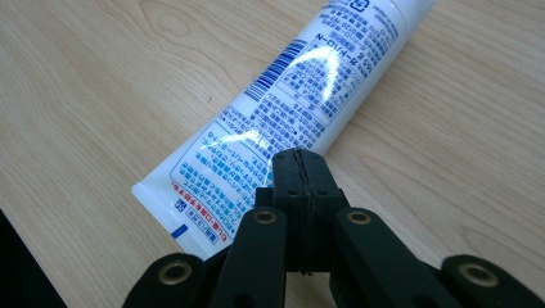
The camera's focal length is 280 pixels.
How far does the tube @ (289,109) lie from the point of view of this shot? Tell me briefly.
Around 4.3 inches.
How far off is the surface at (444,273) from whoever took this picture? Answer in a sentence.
I'd say 2.2 inches.
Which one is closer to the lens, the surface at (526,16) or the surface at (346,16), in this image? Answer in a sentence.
The surface at (346,16) is in front.
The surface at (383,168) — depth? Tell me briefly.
About 4.9 inches.
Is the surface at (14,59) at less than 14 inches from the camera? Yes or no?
yes
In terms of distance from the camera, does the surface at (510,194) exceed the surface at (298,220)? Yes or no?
yes
